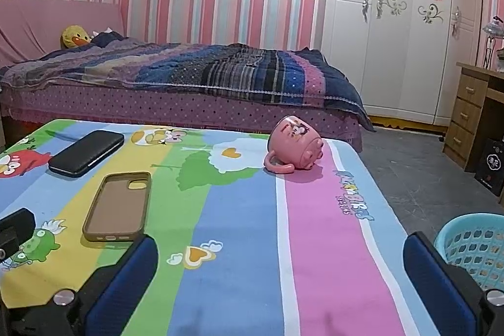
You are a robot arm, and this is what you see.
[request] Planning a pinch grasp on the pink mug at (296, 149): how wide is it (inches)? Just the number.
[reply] 3.6
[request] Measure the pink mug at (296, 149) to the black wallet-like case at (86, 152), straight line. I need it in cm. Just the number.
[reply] 36.0
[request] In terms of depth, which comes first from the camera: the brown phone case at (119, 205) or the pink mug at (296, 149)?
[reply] brown phone case
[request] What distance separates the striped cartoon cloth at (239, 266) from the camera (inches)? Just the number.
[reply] 11.2
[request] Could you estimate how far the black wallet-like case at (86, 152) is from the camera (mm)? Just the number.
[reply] 441
